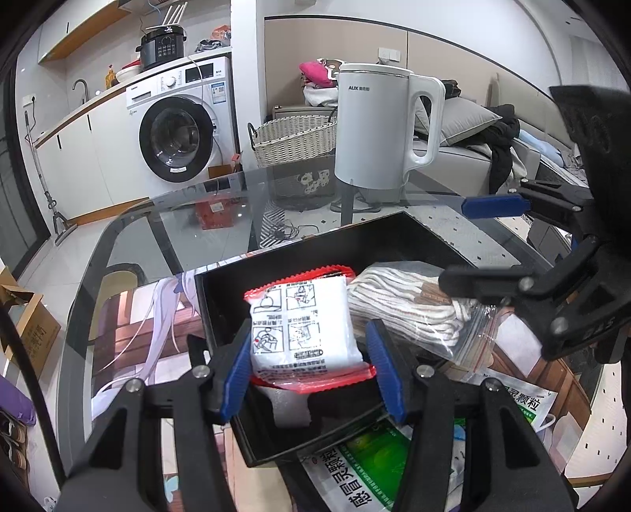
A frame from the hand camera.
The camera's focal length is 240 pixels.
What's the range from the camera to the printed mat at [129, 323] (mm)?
195 mm

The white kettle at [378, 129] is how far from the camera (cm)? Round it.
35 cm

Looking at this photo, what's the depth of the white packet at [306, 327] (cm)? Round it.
11 cm

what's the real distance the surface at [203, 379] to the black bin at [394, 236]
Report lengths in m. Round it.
0.19 m

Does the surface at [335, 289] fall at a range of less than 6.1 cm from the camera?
no

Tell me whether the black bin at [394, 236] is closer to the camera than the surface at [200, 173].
yes

